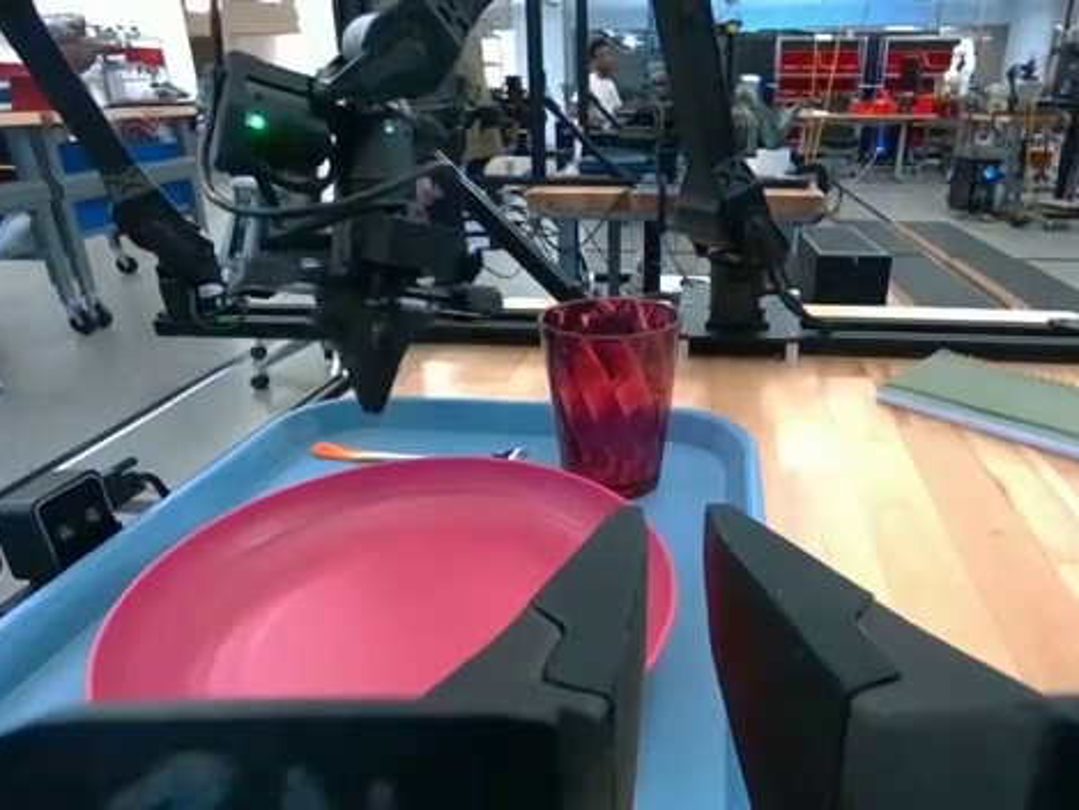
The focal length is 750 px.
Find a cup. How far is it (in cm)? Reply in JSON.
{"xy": [622, 387], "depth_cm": 45.2}
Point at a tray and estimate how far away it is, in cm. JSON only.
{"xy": [12, 677], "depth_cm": 32.8}
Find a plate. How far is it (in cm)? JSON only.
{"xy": [350, 585], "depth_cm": 38.9}
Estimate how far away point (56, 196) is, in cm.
336.5
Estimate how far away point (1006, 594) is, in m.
0.397
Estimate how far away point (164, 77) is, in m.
3.881
